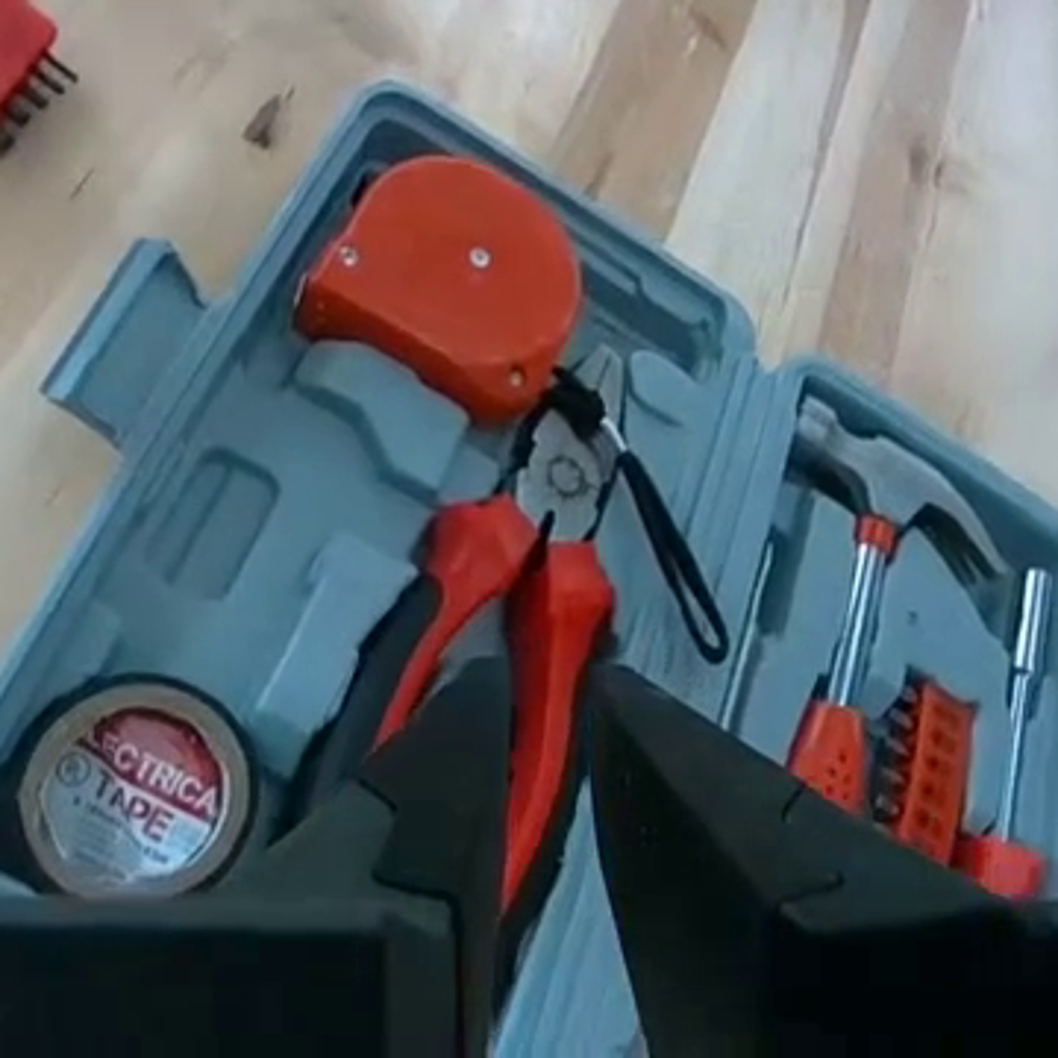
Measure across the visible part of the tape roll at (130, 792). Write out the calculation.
Physical size ~ 4.1 cm
Opposite edges: (19, 792), (251, 784)
Size in the image = sqrt((251 - 19)**2 + (792 - 784)**2) = 232 px
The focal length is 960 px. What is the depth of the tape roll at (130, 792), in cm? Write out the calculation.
Depth = focal length * physical size / size in the image = 960 * 4.1 / 232 = 17.0 cm
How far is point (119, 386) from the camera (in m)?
0.18
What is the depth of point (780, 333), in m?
0.30
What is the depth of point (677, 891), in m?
0.07
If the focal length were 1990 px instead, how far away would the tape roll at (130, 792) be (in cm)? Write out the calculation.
Depth = focal length * physical size / size in the image = 1990 * 4.1 / 232 = 35.2 cm
